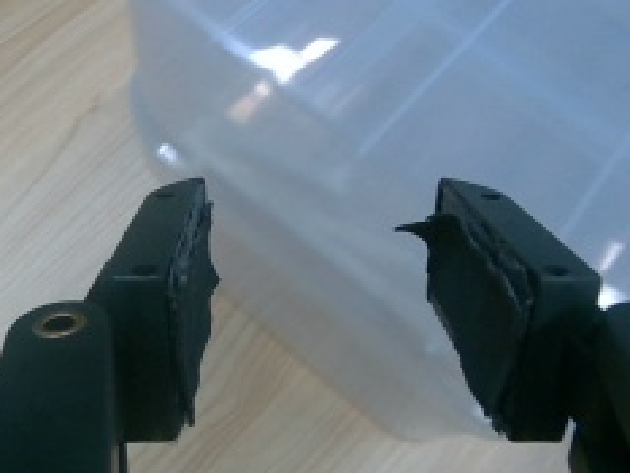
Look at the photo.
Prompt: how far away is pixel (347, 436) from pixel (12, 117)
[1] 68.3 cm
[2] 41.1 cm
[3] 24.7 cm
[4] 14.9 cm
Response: 3

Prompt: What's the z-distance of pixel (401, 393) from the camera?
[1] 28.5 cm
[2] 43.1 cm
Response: 1

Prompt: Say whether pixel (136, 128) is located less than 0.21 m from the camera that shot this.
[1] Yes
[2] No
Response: 2

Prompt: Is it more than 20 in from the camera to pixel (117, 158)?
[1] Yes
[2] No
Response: 2

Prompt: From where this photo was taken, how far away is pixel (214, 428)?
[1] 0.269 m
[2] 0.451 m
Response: 1

